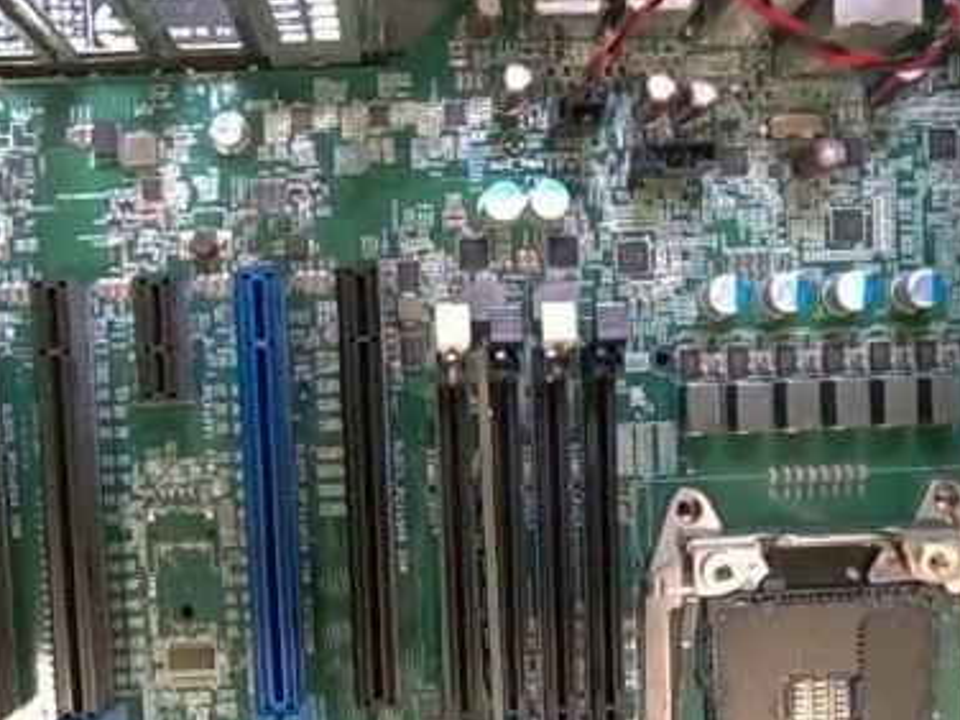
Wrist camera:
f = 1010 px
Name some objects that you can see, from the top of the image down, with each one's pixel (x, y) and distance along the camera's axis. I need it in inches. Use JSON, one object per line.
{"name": "white plastic connector", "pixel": [557, 322], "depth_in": 7.6}
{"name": "white plastic connector", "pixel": [453, 325], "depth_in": 7.7}

